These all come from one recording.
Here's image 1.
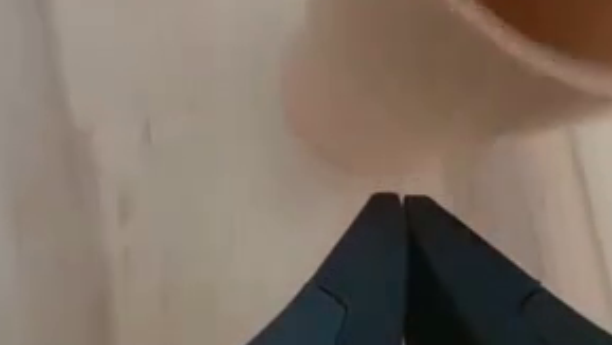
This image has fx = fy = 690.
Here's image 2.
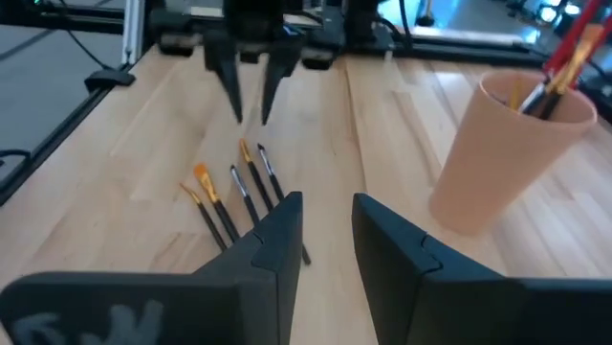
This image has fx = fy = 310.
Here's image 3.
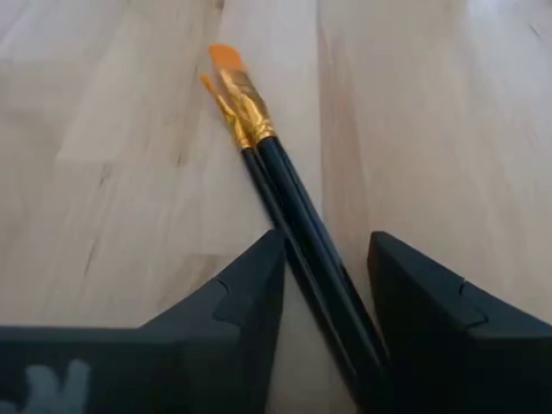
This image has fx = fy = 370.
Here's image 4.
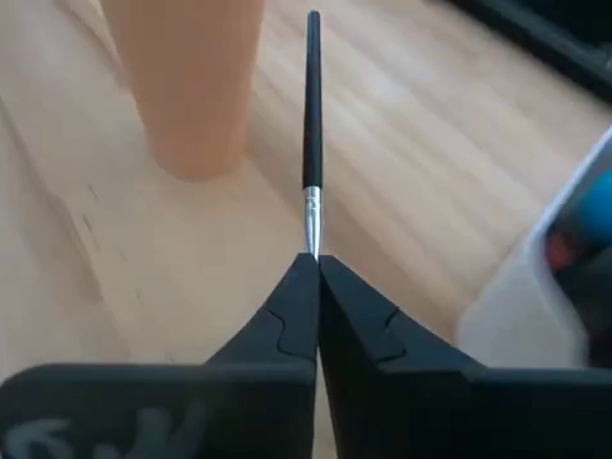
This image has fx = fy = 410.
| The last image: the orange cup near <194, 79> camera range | 19.2 cm |
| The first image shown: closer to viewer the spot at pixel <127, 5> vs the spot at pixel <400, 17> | the spot at pixel <400, 17> |
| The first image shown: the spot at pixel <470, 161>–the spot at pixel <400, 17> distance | 12.7 cm |
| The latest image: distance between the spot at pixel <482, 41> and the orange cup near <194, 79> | 29.3 cm |
